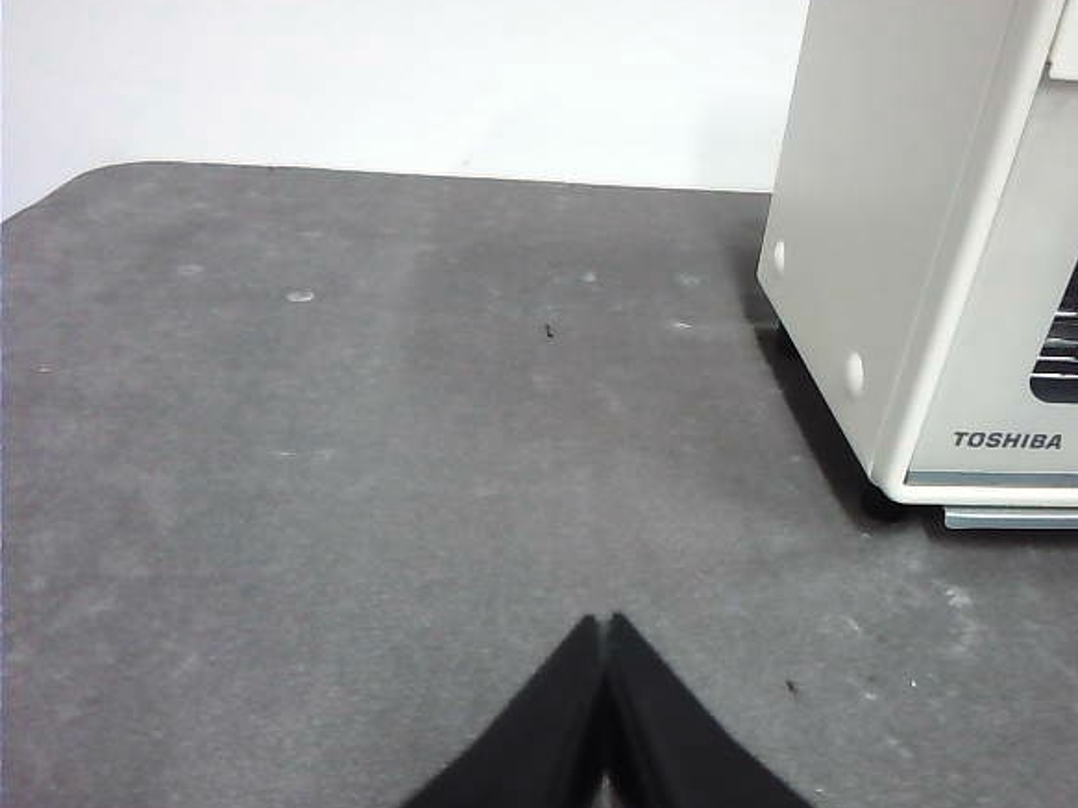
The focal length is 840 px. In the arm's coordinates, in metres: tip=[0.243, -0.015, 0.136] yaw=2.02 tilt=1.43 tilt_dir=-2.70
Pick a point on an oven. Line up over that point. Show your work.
Oven: at (962, 248)
Going straight down, the gripper lands: below the image
Offset right in the image ≈ 0.109 m
Offset up in the image ≈ 0.163 m
Image right, in the arm's axes = (cos(yaw), sin(yaw)) = (cos(2.02), sin(2.02)) = (-0.434, 0.901)
Image up, in the arm's axes = (-sin(yaw), cos(yaw)) = (-0.901, -0.434)
Move = offset right × image right + offset up × image up = 0.109 × (-0.434, 0.901) + 0.163 × (-0.901, -0.434) = (-0.194, 0.027) m
Target = tip + move = (0.243, -0.015) + (-0.194, 0.027) = (0.049, 0.012) m
Length of the move = √((-0.194)² + 0.027²) = 0.196 m
Lined up before moving (within 0.02 m)? 0.196 ≥ 0.02, so no
